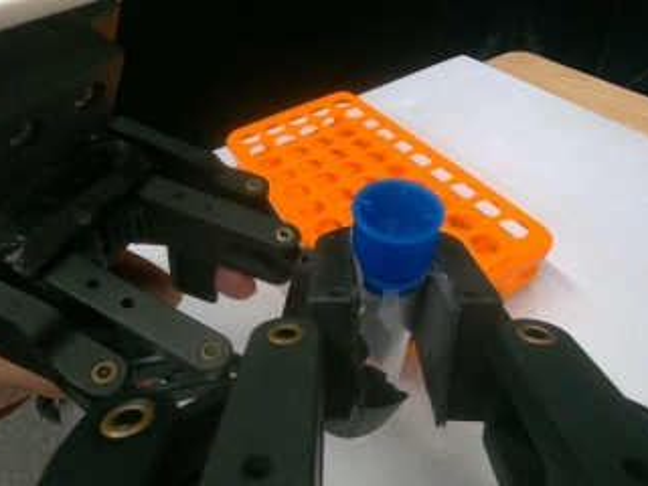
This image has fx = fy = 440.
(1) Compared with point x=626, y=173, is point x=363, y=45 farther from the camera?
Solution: yes
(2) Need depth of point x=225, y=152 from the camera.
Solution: 448 mm
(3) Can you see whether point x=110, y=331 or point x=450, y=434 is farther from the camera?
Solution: point x=450, y=434
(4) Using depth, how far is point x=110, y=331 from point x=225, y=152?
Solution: 356 mm
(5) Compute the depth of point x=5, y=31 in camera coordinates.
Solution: 115 mm
